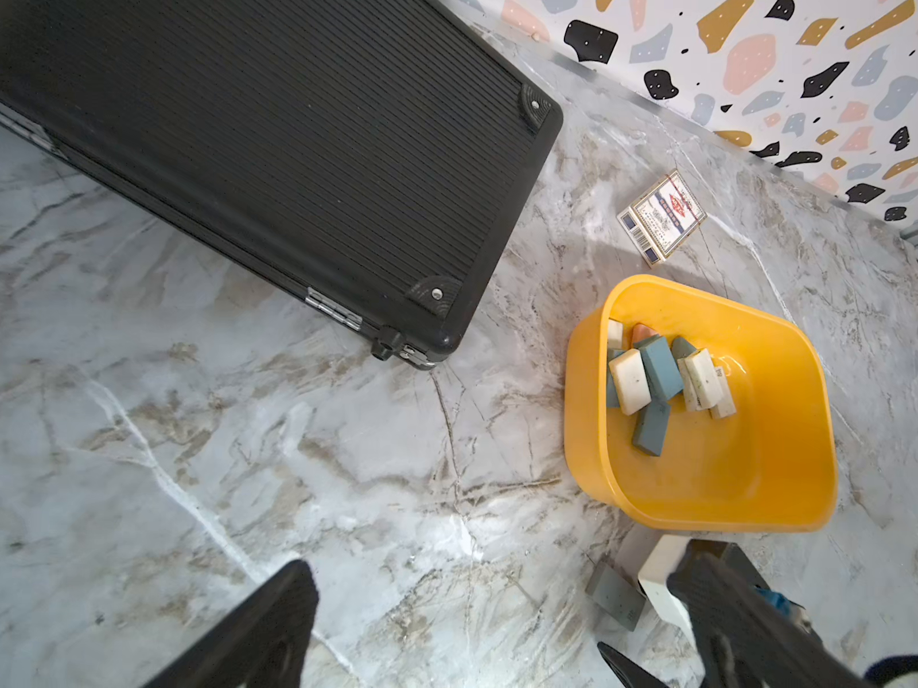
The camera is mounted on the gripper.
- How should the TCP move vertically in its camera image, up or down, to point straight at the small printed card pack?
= up
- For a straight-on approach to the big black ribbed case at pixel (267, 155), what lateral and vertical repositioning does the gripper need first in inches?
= 4.7 left, 3.3 up
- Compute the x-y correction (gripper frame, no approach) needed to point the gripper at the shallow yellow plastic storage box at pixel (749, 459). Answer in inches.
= 9.3 right, 6.3 down
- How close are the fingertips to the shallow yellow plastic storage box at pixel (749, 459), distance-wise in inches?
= 14.4
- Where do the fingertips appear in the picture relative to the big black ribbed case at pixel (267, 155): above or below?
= below
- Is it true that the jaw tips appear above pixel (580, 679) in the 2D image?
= yes
